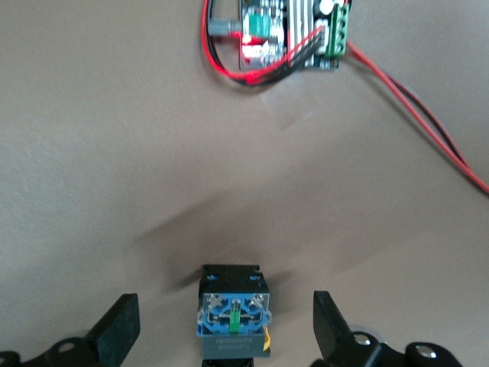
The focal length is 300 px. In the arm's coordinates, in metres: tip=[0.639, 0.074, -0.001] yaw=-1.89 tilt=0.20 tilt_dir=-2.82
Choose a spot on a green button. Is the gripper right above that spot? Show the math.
Green button: at (233, 320)
Where the gripper would land: (228, 298)
Gap right in the picture ≈ 0.002 m
Gap up in the picture ≈ 0.001 m
Picture right, in the arm's axes = (cos(yaw), sin(yaw)) = (cos(-1.89), sin(-1.89)) = (-0.314, -0.949)
Picture up, in the arm's axes = (-sin(yaw), cos(yaw)) = (0.949, -0.314)
Move = gap right * picture right + gap up * picture up = 0.002 * (-0.314, -0.949) + 0.001 * (0.949, -0.314) = (0.000, -0.002) m
Target = tip + move = (0.639, 0.074) + (0.000, -0.002) = (0.639, 0.072) m
Distance to move = sqrt(0.000^2 + (-0.002)^2) = 0.002 m
Lined up (within 0.02 m)? 0.002 < 0.02, so yes
